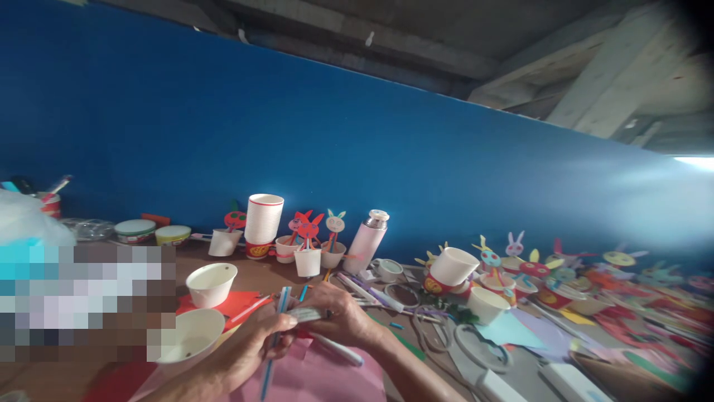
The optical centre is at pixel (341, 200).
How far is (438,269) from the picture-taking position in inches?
16.94

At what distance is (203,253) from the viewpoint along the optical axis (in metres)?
0.442

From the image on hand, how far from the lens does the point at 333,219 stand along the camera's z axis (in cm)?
46.7

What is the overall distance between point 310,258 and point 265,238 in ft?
0.416

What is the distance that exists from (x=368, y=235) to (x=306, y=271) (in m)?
0.185

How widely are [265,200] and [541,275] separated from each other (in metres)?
0.757

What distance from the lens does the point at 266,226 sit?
409 millimetres

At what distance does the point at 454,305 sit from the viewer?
424mm

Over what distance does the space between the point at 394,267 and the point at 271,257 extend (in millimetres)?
340

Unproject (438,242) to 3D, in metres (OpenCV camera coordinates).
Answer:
(0.299, 0.172, 0.539)

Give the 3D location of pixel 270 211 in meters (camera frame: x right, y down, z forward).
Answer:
(-0.163, 0.032, 0.399)

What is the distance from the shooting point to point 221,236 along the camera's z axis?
0.414 m

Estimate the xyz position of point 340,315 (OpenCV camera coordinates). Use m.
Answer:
(-0.002, 0.199, 0.229)

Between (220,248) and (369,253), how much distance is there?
361mm

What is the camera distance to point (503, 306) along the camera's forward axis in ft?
1.228

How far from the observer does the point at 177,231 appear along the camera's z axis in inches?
17.17

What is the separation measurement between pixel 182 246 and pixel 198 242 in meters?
0.031

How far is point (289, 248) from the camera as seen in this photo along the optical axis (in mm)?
446
